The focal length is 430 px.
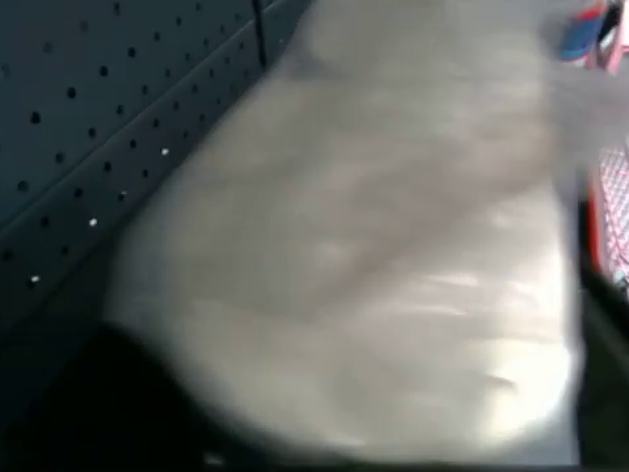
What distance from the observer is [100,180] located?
0.279 metres

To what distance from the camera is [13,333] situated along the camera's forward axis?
0.797ft

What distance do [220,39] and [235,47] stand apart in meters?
0.024

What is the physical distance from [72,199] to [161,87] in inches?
4.11

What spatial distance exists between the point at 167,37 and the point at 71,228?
14.8cm

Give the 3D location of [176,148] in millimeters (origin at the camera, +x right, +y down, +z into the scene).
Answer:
(-107, -67, 340)

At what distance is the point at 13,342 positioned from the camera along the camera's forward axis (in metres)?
0.242

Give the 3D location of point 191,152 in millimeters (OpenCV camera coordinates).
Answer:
(-99, -68, 356)

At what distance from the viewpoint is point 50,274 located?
0.258m

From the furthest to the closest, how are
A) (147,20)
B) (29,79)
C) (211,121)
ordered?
(211,121)
(147,20)
(29,79)

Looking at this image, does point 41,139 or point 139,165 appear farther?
point 139,165

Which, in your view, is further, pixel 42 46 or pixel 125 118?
pixel 125 118

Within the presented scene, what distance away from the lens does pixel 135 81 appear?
0.290 meters

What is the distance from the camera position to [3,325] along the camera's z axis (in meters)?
0.236

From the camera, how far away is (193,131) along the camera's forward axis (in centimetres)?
35.4

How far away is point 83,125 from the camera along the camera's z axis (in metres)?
0.260

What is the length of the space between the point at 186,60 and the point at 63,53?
10.6 cm

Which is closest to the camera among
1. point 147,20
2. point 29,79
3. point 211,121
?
point 29,79

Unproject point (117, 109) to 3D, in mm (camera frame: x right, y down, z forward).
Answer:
(-127, -82, 285)

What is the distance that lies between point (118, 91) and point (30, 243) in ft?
0.352

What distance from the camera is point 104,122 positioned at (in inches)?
10.77

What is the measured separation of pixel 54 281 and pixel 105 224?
47mm
